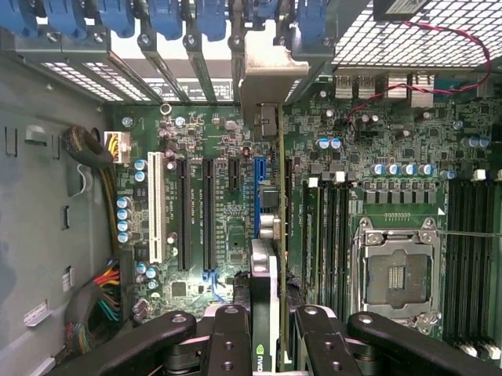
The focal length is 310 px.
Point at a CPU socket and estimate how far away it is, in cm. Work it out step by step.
Location: (396, 262)
Edges: (352, 275), (440, 275)
Apparent span = 440 - 352 = 88 px
True span ~ 7.7 cm
Depth = focal length * true span / apparent span = 310 * 7.7 / 88 = 27.1 cm
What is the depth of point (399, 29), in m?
0.157
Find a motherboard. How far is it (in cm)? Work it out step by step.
Location: (375, 176)
Edges: (123, 201), (495, 223)
Apparent span = sqrt((495 - 123)**2 + (223 - 201)**2) = 373 px
True span ~ 30.8 cm
Depth = focal length * true span / apparent span = 310 * 30.8 / 373 = 25.6 cm
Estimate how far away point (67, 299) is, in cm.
19.0
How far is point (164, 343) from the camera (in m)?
0.089
